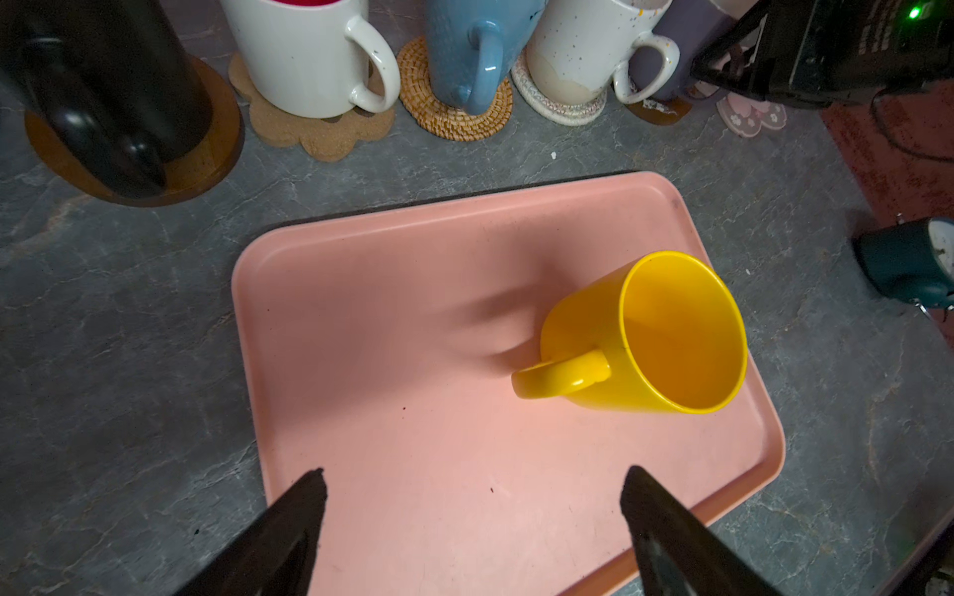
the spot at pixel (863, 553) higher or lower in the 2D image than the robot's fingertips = lower
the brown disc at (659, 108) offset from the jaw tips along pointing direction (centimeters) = 34
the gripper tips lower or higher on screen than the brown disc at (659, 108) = lower
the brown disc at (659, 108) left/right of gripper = right
